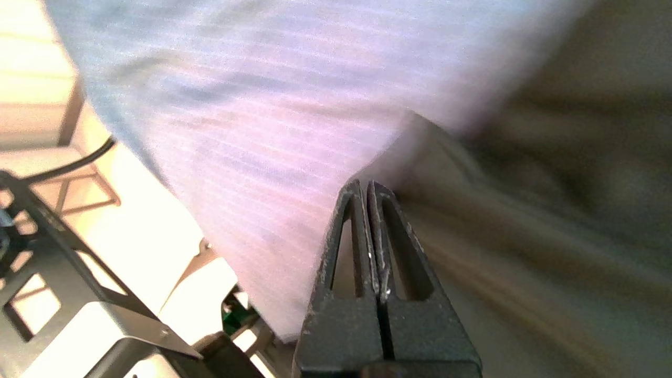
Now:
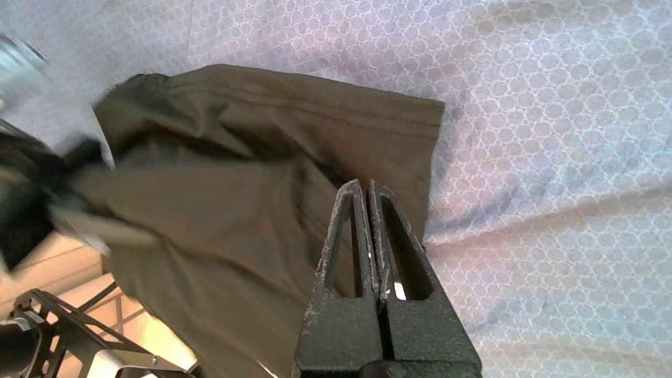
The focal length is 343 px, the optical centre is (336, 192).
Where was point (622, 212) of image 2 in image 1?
out of view
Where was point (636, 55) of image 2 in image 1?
out of view
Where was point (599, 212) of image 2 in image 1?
out of view
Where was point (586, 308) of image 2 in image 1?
out of view
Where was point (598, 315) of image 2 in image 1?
out of view
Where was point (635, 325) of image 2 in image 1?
out of view
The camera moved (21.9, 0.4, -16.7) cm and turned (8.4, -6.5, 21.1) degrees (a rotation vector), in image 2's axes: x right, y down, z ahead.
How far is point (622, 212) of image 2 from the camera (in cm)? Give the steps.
Match in image 1: out of view, so can't triangulate
Depth ≈ 16.4 cm
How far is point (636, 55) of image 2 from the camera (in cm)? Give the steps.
Match in image 1: out of view, so can't triangulate
Depth ≈ 14.9 cm
